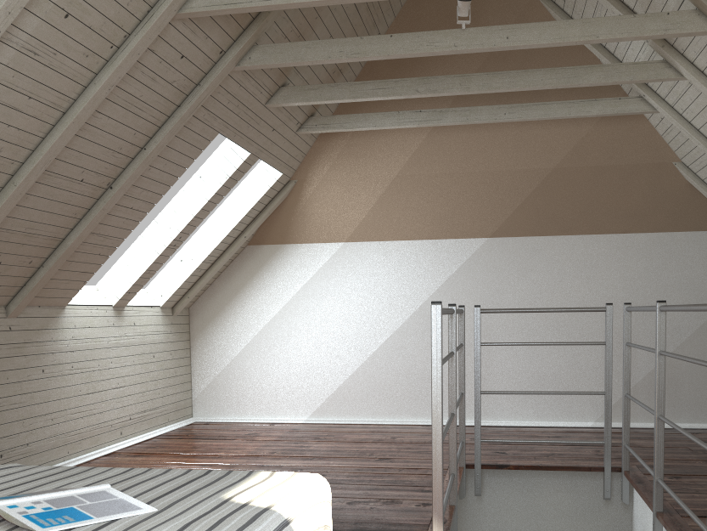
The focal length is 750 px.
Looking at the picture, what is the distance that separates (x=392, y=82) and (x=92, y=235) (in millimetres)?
1658

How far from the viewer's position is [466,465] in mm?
3777

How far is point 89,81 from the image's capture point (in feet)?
9.22

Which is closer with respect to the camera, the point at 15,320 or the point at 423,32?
the point at 423,32

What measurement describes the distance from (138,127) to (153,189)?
0.54 m

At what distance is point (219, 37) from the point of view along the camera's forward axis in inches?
128

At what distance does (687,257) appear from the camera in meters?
4.92

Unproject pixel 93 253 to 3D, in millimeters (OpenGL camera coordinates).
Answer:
(-1297, 55, -3792)

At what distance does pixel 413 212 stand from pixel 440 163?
403 millimetres

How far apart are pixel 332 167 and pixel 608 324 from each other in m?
2.18

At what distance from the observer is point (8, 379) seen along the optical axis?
3.47 metres

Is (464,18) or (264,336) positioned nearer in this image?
(464,18)

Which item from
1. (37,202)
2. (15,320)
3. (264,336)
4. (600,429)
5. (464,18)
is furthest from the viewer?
(264,336)

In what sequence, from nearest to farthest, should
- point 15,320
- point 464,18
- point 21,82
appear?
point 21,82 → point 15,320 → point 464,18

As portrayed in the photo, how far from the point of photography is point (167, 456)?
13.6ft

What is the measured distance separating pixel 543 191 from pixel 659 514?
2.59m

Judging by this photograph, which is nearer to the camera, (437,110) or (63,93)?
(63,93)

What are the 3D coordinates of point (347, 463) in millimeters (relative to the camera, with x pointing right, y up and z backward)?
(-32, -1038, -3839)

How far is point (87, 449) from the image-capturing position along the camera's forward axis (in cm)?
410

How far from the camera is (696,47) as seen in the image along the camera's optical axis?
3421mm

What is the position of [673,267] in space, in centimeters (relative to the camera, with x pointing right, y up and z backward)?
(211, -1, -494)

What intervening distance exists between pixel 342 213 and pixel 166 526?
13.7ft

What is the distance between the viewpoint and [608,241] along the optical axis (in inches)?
198
